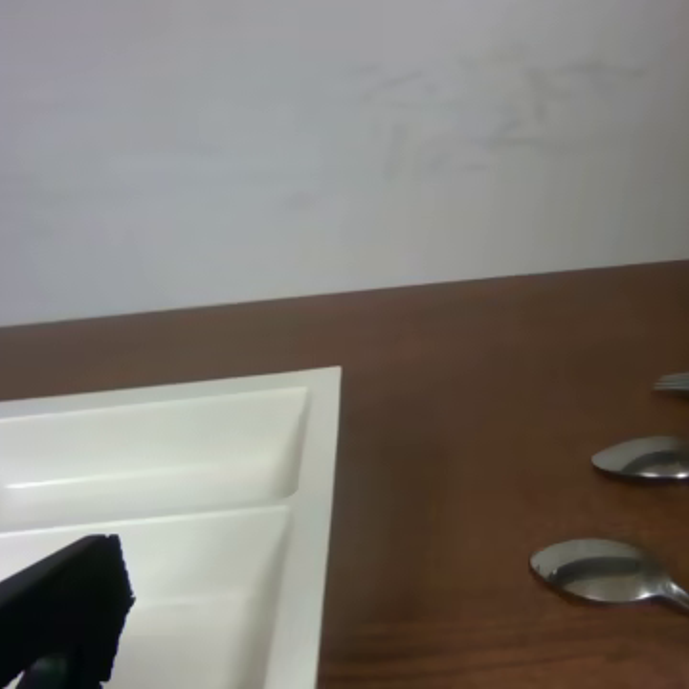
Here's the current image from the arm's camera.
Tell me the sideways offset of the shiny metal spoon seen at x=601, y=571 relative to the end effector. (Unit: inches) right 4 inches
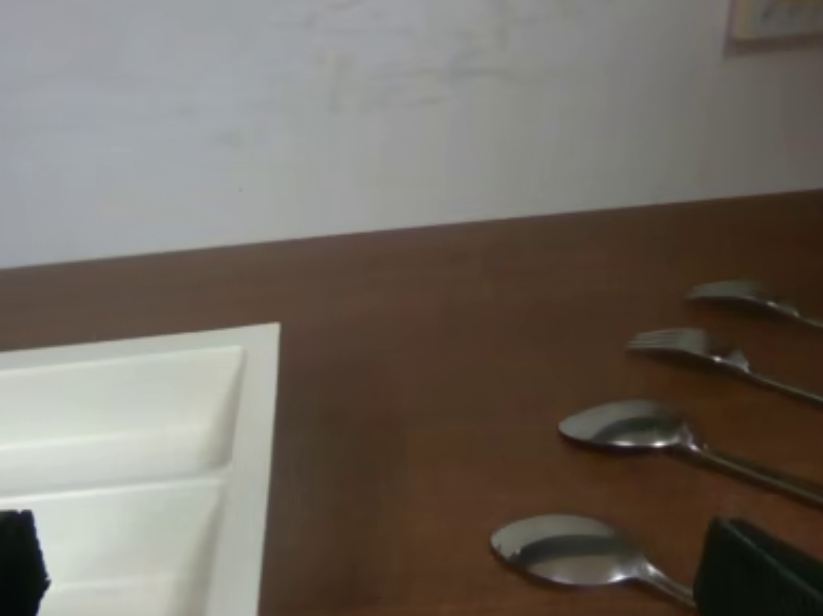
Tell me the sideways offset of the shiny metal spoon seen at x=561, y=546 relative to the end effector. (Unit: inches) right 3 inches
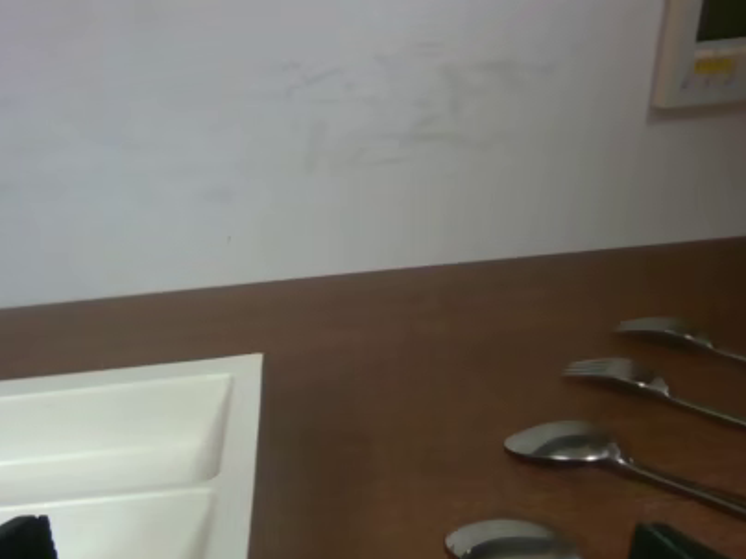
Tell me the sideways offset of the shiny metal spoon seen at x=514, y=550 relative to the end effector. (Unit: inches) right 4 inches
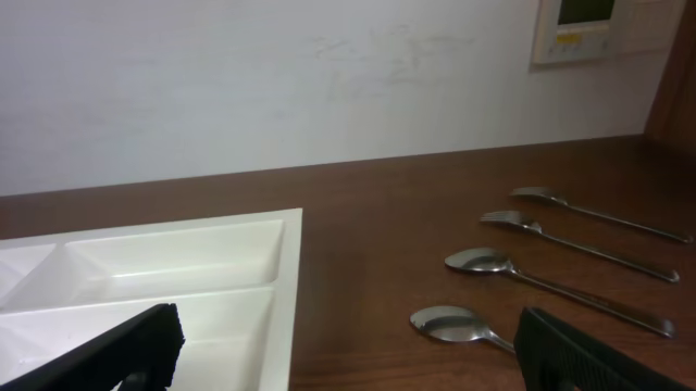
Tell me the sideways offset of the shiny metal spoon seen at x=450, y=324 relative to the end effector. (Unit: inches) right 4 inches
